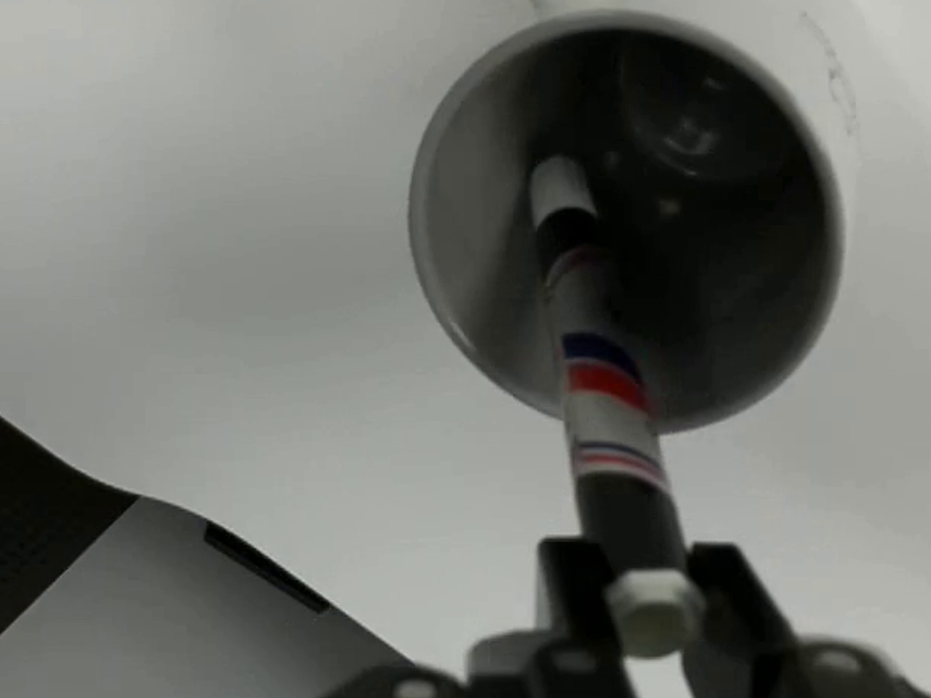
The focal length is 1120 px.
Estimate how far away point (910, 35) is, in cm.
29.1
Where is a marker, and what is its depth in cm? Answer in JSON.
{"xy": [627, 510], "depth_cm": 16.4}
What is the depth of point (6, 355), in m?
0.491
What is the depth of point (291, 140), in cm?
37.6
